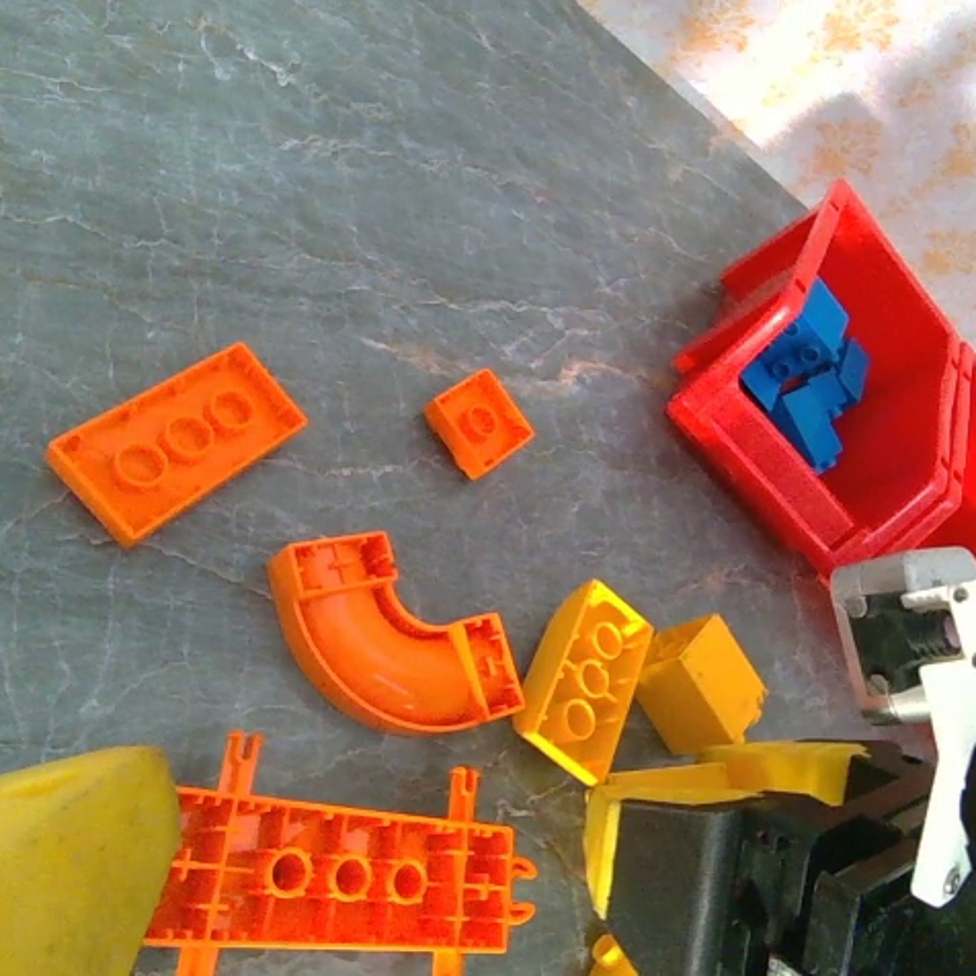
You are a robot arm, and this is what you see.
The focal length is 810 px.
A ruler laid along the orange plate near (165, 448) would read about 65 millimetres.
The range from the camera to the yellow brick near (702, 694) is 287 millimetres.
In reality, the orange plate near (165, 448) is 33 millimetres wide.
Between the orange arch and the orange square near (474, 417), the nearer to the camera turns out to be the orange arch.
